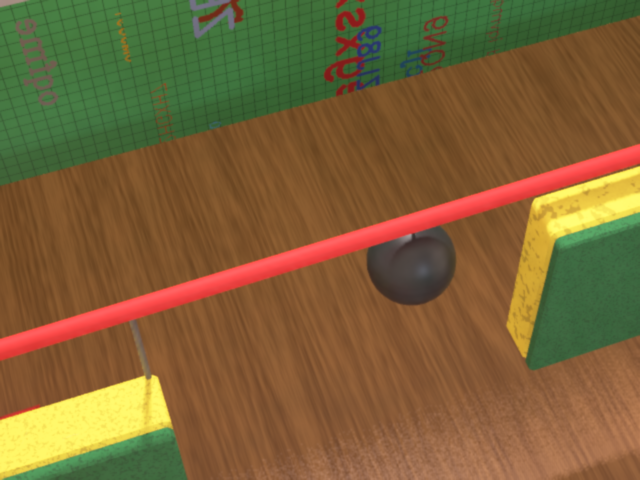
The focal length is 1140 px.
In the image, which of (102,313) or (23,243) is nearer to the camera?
(102,313)

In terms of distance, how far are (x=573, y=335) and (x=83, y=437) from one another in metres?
0.212

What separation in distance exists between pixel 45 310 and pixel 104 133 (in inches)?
6.39

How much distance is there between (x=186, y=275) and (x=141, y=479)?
0.682 ft

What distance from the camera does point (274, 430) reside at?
1.921 ft

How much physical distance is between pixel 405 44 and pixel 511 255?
20.1 centimetres

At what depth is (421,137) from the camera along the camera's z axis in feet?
2.297

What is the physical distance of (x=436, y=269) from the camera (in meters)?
0.435

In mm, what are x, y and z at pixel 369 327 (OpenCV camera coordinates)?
(27, 48, 621)

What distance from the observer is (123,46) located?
69.7 centimetres

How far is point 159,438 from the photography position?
0.431 m

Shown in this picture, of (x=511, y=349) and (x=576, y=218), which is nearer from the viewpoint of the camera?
(x=576, y=218)

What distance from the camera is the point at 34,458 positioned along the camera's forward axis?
0.428 metres

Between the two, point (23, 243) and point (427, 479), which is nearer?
point (427, 479)

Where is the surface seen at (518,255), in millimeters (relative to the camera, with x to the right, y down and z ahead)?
(112, 9, 647)

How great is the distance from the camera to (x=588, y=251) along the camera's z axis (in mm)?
441

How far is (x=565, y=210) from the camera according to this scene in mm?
443
